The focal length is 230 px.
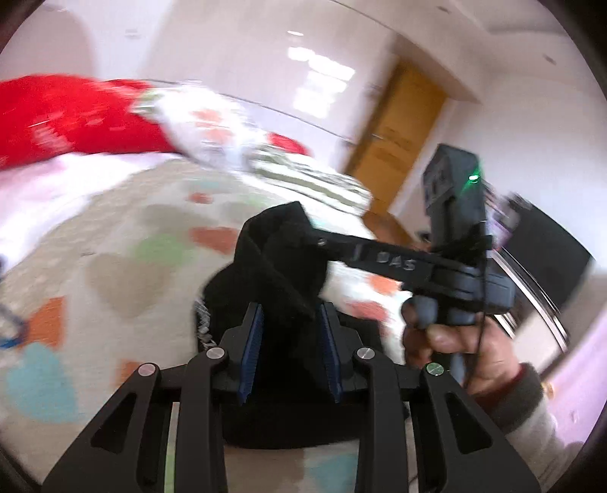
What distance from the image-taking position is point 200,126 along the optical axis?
59.6 cm

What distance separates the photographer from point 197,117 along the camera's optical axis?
592 millimetres

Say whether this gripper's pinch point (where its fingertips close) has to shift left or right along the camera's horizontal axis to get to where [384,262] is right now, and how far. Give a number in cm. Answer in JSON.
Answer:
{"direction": "right", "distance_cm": 5.2}

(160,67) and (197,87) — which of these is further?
(160,67)

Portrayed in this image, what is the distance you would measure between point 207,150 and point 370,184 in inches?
104.07

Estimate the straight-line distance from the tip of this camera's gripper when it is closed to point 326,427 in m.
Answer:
0.163

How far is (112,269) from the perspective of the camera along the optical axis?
0.248 m

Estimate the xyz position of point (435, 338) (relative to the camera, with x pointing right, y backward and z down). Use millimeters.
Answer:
(94, -124, 59)

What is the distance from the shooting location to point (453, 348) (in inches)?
4.65

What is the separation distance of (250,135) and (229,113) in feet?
0.431

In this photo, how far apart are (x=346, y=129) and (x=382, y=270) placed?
229.5 cm

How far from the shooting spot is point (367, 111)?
2.392m

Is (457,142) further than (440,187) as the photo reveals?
Yes

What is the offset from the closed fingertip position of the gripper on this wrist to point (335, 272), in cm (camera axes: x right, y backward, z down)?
(8.6, -32.4, 1.3)

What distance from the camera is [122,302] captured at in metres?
0.221

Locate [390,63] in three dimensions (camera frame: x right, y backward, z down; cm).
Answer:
(108.9, -180.3, -202.4)

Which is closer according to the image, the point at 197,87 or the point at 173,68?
the point at 197,87

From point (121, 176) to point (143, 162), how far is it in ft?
0.458

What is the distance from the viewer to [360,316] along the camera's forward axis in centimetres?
37.6

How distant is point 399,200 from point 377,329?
3139 mm

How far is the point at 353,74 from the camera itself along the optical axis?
1.746 metres

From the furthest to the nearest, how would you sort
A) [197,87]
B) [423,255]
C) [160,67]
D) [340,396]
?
1. [160,67]
2. [197,87]
3. [423,255]
4. [340,396]

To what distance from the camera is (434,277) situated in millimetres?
117

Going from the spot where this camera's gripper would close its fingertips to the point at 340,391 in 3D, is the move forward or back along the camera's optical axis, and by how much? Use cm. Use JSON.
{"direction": "back", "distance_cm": 6.6}

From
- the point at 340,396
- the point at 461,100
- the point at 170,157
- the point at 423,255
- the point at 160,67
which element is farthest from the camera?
the point at 461,100

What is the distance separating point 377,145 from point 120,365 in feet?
9.997

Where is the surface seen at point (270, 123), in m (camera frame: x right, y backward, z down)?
(-0.195, -1.943, -1.147)
